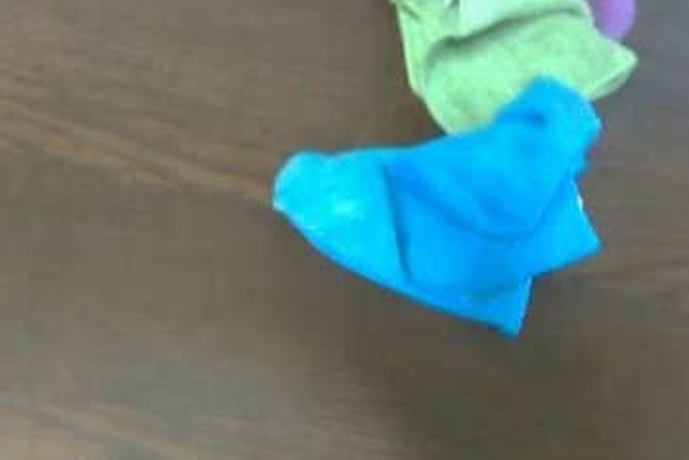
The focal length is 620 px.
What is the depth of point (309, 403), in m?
0.379
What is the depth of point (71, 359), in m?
0.367
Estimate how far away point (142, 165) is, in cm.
42.3
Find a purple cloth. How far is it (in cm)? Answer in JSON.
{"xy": [615, 8], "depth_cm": 48.3}
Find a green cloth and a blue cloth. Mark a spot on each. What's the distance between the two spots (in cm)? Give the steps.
Green cloth: pixel (515, 35), depth ≈ 44.1 cm
Blue cloth: pixel (448, 217), depth ≈ 41.9 cm
Offset in the image plane ≈ 14.5 cm
Depth offset = 44.1 - 41.9 = 2.2 cm
Distance = √(offset in the image plane² + depth offset²) = √(14.5² + 2.2²) = 14.7 cm
